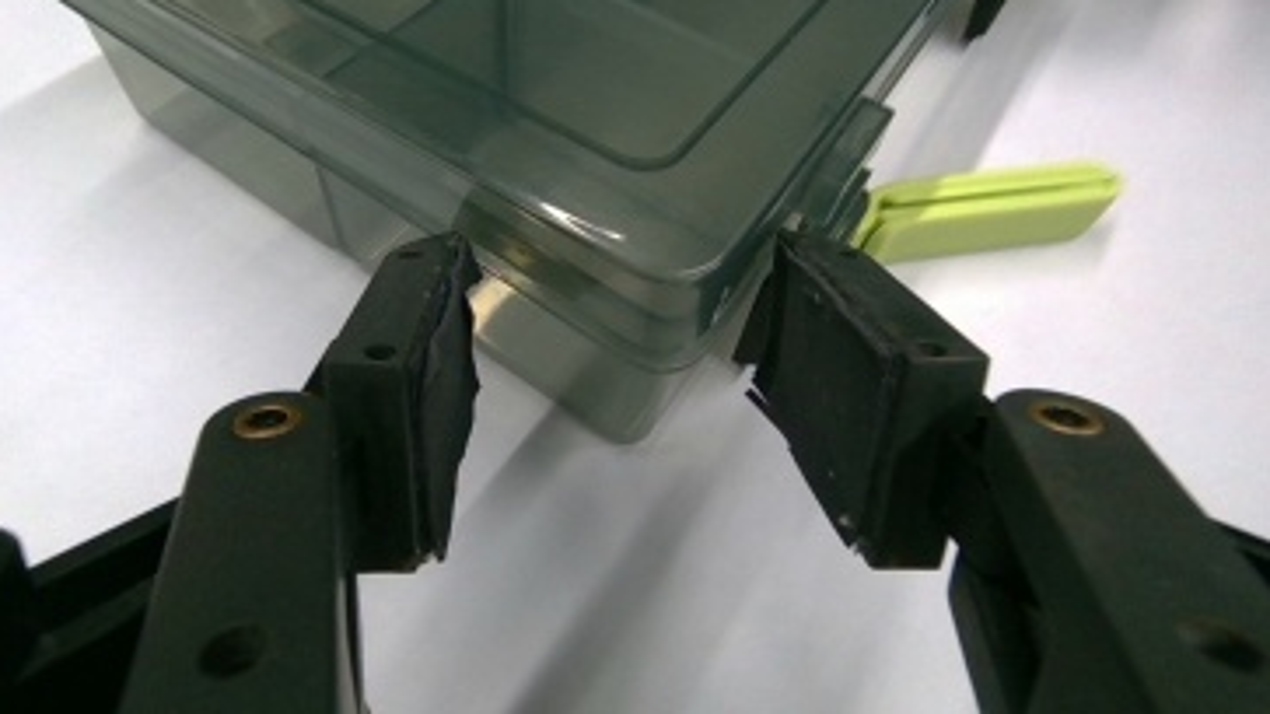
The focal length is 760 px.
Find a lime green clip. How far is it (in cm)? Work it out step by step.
Position in the image: (1009, 208)
Opposite edges: (983, 171), (992, 248)
Span in the image = √((992 − 983)² + (248 − 171)²) = 78 px
Physical span ≈ 1.6 cm
Depth = focal length × physical span / span in the image = 760 × 1.6 / 78 = 15.6 cm
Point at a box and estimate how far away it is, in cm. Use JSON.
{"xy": [568, 61], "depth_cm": 10.6}
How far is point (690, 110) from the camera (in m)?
0.10
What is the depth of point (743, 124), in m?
0.10
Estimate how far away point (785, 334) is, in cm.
9.2
